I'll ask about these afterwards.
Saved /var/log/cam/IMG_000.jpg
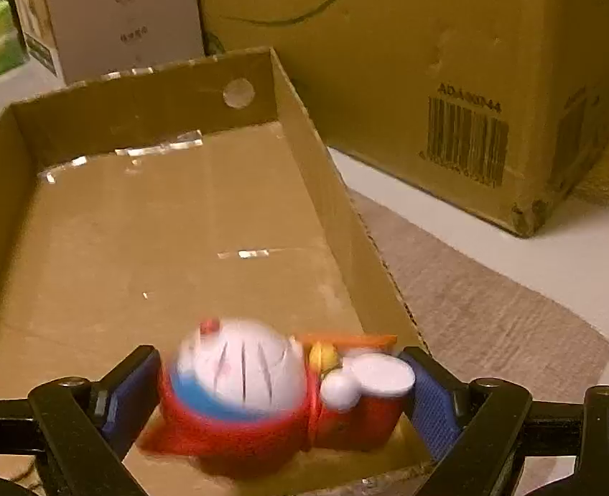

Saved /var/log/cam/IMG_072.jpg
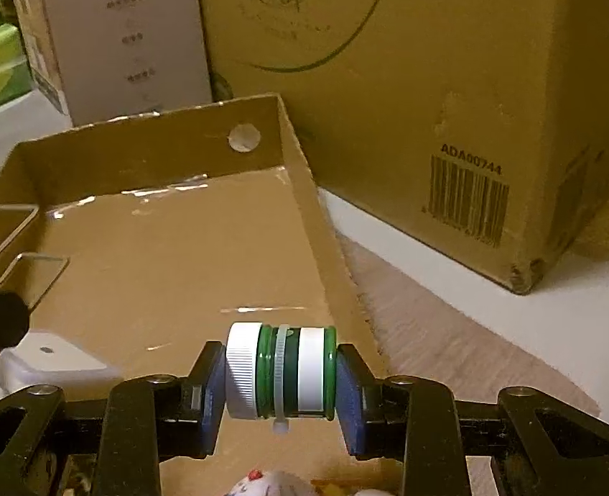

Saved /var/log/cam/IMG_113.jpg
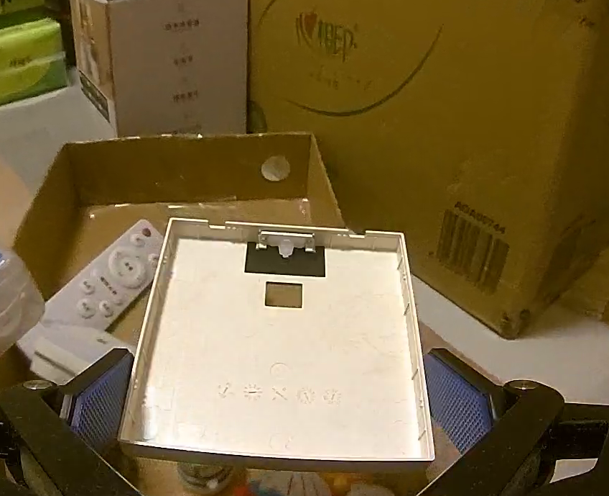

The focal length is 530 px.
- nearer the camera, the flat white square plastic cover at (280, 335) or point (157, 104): The flat white square plastic cover at (280, 335)
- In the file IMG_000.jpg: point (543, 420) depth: 8.6 cm
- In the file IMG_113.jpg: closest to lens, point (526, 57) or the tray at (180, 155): Point (526, 57)
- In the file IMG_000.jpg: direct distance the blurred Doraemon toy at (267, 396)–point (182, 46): 39.9 cm
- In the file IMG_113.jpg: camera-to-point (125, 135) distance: 44.4 cm
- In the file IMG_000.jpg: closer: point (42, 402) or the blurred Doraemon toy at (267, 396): Point (42, 402)
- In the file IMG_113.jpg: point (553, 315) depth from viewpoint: 37.4 cm
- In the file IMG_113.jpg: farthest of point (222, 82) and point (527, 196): Point (222, 82)
